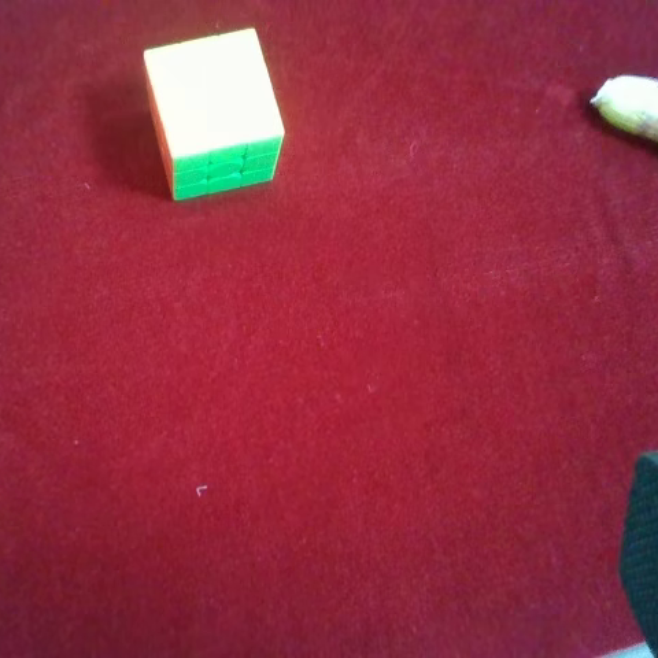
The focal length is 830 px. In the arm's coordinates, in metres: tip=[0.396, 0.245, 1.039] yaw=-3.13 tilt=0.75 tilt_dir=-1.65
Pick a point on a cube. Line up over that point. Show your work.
Cube: at (218, 124)
Going straight down, the gripper lands at: (215, 596)
Offset right in the picture ~ 0.002 m
Offset up in the picture ~ 0.210 m
Picture right, in the arm's axes = (cos(yaw), sin(yaw)) = (cos(-3.13), sin(-3.13)) = (-1.000, -0.012)
Picture up, in the arm's axes = (-sin(yaw), cos(yaw)) = (0.012, -1.000)
Move = offset right * picture right + offset up * picture up = 0.002 * (-1.000, -0.012) + 0.210 * (0.012, -1.000) = (0.001, -0.210) m
New position = tip + move = (0.396, 0.245) + (0.001, -0.210) = (0.397, 0.035) m
Length of the move = sqrt(0.001**2 + (-0.210)**2) = 0.210 m
Already lined up (within 0.02 m)? 0.210 >= 0.02, so no
